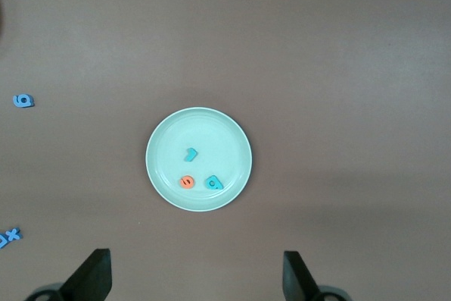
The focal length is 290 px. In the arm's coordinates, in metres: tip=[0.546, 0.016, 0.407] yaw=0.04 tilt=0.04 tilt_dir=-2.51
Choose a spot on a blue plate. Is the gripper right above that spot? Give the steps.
Blue plate: at (204, 130)
Going straight down, the gripper lands at: (218, 152)
Gap right in the picture ≈ -0.025 m
Gap up in the picture ≈ 0.042 m
Picture right, in the arm's axes = (cos(yaw), sin(yaw)) = (cos(0.04), sin(0.04)) = (0.999, 0.040)
Picture up, in the arm's axes = (-sin(yaw), cos(yaw)) = (-0.040, 0.999)
Move = gap right × picture right + gap up × picture up = -0.025 × (0.999, 0.040) + 0.042 × (-0.040, 0.999) = (-0.027, 0.041) m
Goal = tip + move = (0.546, 0.016) + (-0.027, 0.041) = (0.519, 0.057) m
Length of the move = √((-0.027)² + 0.041²) = 0.049 m
Lined up (within 0.02 m)? 0.049 ≥ 0.02, so no
